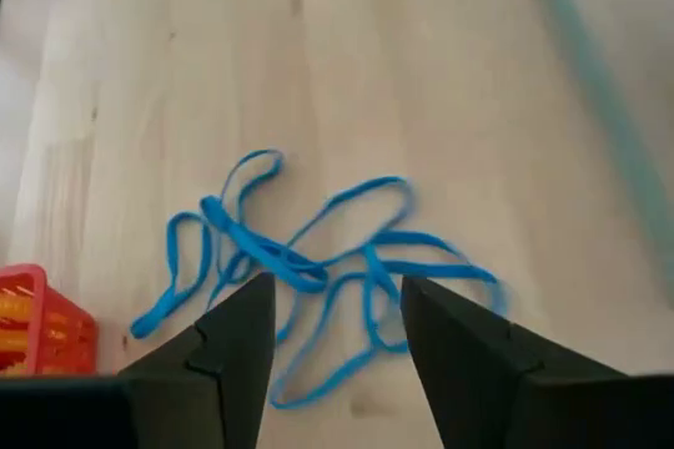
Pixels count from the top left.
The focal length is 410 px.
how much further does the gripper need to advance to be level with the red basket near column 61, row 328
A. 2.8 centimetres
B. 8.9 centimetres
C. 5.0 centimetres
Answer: C
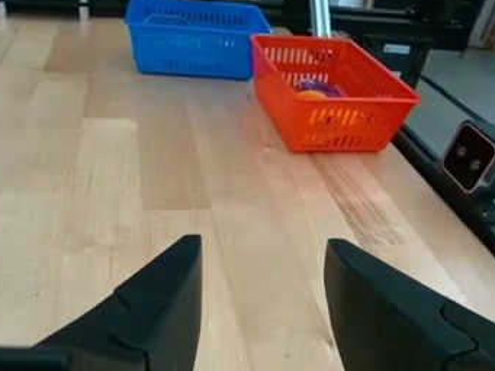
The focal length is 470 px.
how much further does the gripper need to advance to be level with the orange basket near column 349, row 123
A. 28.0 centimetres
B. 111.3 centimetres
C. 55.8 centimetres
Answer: A
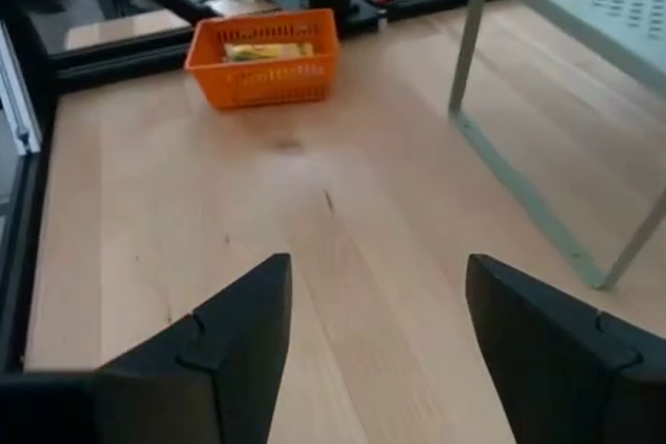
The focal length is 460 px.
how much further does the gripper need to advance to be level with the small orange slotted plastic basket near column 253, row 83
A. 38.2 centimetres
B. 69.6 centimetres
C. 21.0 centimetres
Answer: A
